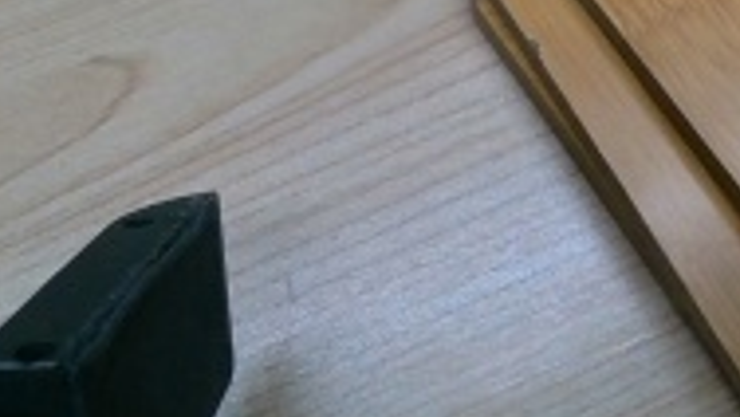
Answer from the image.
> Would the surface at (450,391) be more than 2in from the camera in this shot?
Yes.
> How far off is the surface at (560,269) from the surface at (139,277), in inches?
2.4in.
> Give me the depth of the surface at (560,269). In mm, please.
117mm.
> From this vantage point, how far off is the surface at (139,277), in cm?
7.6cm.
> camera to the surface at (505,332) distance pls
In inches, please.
4.5in.
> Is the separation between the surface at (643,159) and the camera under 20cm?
Yes.
